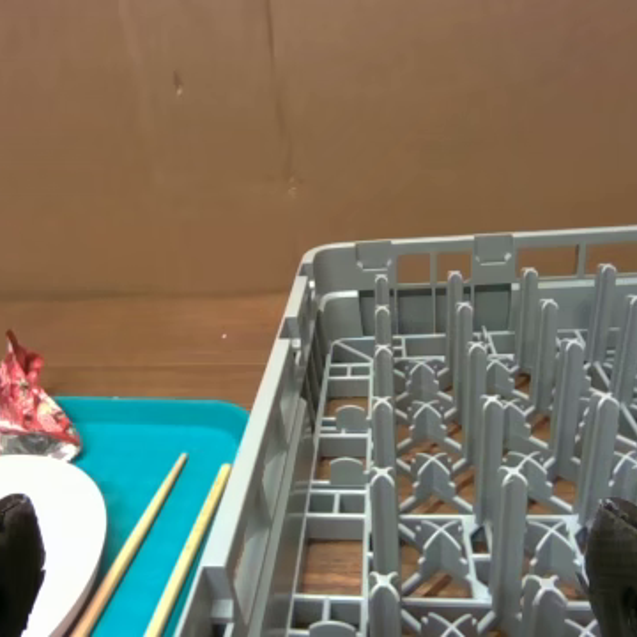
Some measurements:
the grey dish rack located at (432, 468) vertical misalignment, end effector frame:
5.6 inches down
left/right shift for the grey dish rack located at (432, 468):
2.7 inches right
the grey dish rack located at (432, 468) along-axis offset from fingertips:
7.5 inches
